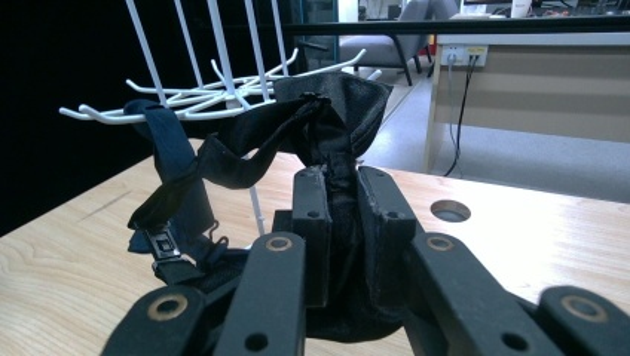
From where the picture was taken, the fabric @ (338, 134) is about 118 mm away.
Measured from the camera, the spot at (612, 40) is 1084 mm away.
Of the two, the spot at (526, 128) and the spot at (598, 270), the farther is the spot at (526, 128).
